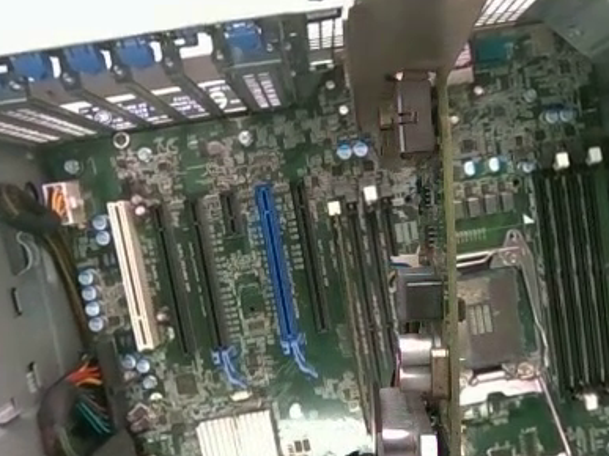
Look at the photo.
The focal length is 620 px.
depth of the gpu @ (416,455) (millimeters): 114
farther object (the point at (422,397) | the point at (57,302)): point at (57,302)
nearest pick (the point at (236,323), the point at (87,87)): point at (87,87)
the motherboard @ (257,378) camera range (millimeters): 373
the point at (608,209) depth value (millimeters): 363
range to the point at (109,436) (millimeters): 340
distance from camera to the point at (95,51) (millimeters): 252
